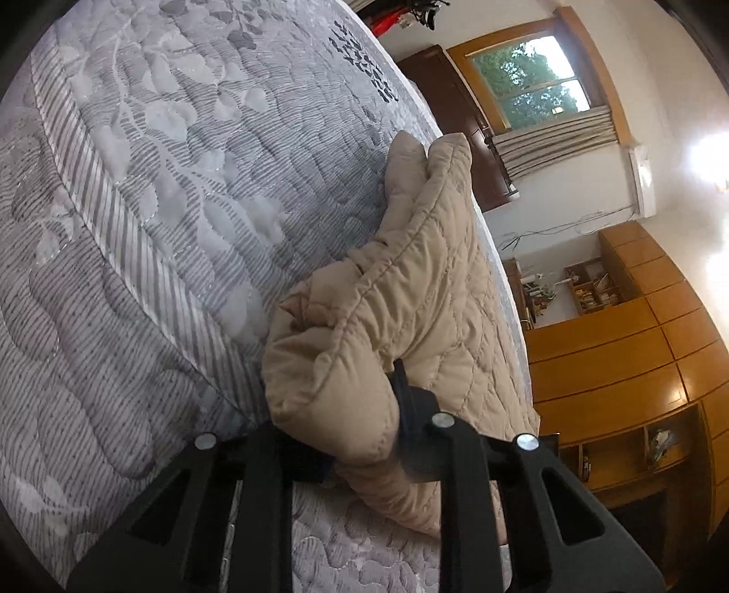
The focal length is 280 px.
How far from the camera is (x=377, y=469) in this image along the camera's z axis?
0.078m

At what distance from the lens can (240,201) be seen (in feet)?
0.354

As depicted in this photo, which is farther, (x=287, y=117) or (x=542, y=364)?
(x=542, y=364)

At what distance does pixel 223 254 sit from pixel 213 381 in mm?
48

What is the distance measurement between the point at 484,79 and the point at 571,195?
152.5 cm

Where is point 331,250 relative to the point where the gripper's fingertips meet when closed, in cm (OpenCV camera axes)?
(-1.9, -6.2, 1.8)

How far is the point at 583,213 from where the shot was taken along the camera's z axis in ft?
7.701

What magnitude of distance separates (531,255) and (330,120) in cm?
334.9

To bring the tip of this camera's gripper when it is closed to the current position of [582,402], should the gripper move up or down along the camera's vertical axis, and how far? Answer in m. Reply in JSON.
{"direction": "down", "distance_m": 0.646}

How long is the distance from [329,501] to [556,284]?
353.9 cm

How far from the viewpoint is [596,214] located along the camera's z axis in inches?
90.13

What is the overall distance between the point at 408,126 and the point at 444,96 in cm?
246.8

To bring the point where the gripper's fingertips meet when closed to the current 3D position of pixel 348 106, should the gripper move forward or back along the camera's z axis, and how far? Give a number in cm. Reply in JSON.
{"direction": "forward", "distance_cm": 8.9}

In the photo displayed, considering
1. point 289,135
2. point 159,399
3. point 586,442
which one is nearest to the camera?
point 159,399

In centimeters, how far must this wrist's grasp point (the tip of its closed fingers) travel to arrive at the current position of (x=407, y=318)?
4.4

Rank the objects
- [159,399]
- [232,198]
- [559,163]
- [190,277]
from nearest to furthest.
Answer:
1. [159,399]
2. [190,277]
3. [232,198]
4. [559,163]

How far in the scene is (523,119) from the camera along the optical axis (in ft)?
6.707

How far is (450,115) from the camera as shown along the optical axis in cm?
217.4

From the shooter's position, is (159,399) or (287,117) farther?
(287,117)

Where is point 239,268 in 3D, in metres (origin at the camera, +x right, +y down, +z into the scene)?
(-0.050, -0.013, 0.101)

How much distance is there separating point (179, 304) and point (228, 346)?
0.075 feet

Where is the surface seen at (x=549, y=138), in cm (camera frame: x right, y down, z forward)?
(178.4, -158.8, 196.6)

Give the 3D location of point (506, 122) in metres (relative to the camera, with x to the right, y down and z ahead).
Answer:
(1.379, -1.778, 2.110)

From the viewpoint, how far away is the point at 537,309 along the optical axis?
2855mm

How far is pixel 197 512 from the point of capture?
39mm

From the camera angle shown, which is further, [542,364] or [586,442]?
[542,364]

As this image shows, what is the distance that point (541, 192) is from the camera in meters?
2.407
